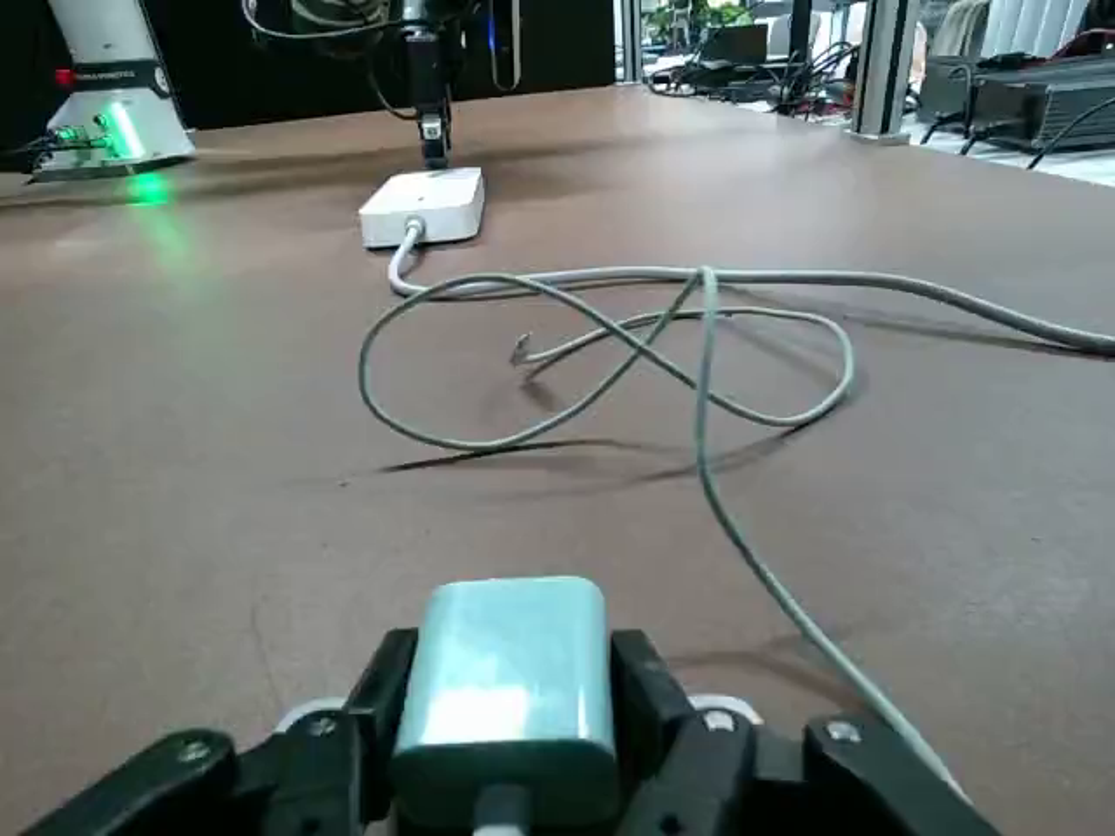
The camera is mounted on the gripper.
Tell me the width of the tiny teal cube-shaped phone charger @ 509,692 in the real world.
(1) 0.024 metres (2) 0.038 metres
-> (2) 0.038 metres
